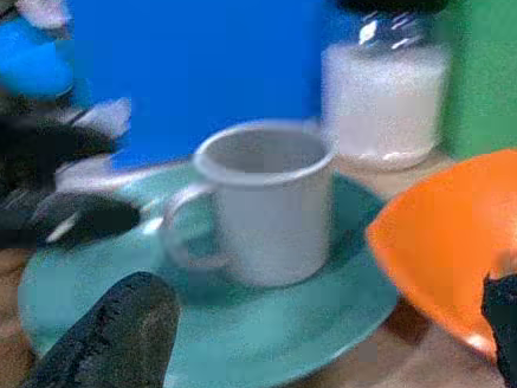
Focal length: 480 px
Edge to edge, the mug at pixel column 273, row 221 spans 0.09 metres.
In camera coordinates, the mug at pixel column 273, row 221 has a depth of 0.27 metres.
